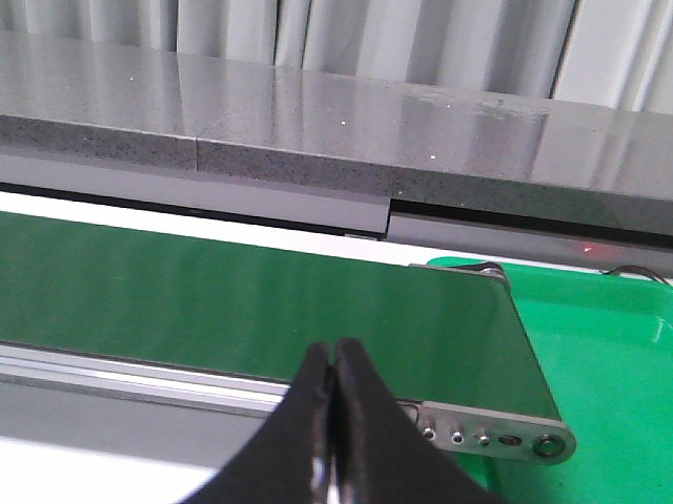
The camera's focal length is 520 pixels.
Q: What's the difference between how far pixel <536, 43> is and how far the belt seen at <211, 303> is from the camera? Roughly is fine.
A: 0.72 meters
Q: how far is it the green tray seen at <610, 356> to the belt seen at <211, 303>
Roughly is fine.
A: 0.33 meters
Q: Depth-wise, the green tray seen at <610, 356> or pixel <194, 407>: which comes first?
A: Pixel <194, 407>
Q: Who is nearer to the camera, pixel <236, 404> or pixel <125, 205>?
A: Pixel <236, 404>
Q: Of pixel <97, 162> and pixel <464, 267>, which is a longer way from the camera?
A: Pixel <97, 162>
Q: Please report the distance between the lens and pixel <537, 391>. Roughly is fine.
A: 0.29 meters
